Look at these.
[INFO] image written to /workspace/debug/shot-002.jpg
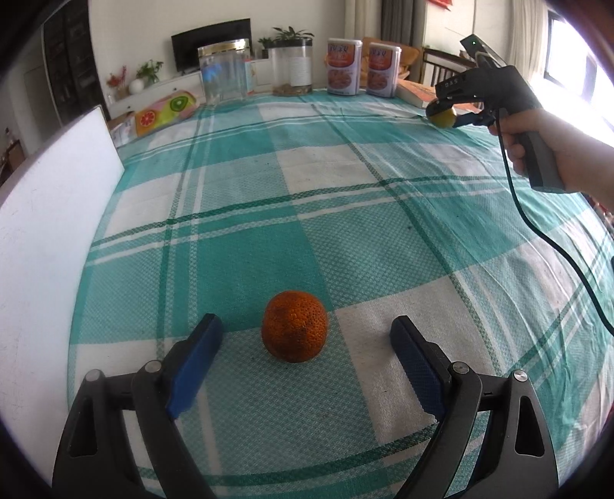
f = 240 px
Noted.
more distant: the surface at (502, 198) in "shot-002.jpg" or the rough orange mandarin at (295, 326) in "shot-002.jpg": the surface at (502, 198) in "shot-002.jpg"
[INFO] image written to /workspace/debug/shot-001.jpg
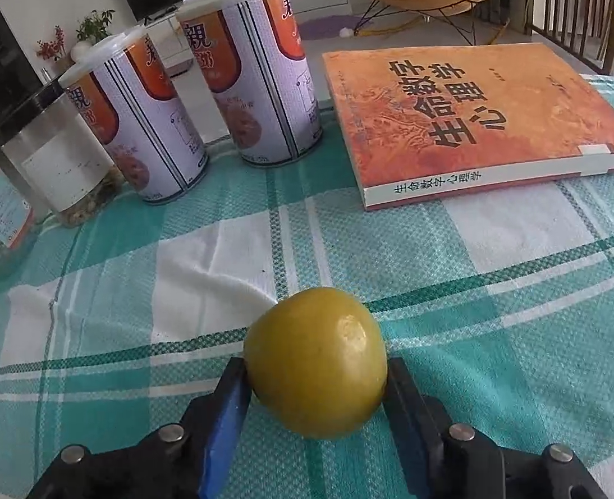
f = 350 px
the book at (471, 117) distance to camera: 17.7 cm
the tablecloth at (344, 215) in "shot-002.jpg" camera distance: 16.5 cm
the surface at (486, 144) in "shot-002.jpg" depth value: 28.7 cm
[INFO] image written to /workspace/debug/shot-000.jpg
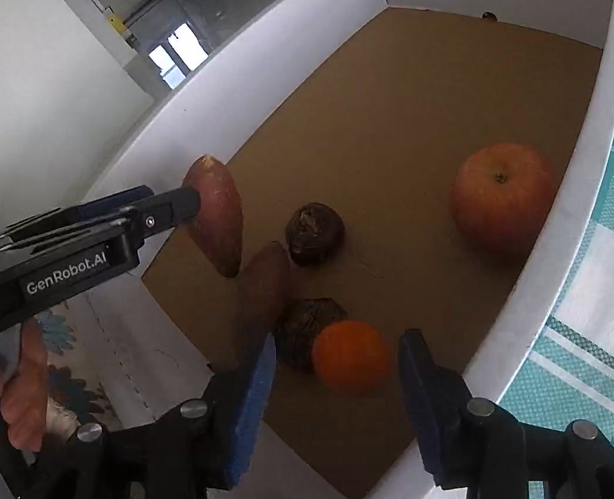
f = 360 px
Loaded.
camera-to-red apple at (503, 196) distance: 16.3 cm
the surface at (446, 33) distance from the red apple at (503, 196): 25.6 cm
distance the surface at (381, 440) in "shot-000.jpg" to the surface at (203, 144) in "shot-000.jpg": 27.8 cm
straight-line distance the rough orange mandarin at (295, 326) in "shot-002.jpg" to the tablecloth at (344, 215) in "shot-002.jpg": 10.0 cm
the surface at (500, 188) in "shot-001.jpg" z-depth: 16.8 cm
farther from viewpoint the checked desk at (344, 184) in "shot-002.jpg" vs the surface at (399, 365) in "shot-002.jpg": the checked desk at (344, 184) in "shot-002.jpg"
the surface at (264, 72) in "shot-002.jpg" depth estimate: 194.2 cm
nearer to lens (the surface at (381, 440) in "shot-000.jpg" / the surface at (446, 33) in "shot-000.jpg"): the surface at (381, 440) in "shot-000.jpg"
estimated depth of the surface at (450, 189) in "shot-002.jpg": 19.2 cm
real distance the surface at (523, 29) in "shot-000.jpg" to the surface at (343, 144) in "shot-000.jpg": 24.0 cm
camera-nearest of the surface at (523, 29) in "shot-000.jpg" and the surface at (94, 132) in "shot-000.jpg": the surface at (523, 29) in "shot-000.jpg"
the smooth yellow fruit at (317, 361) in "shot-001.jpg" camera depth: 9.6 cm
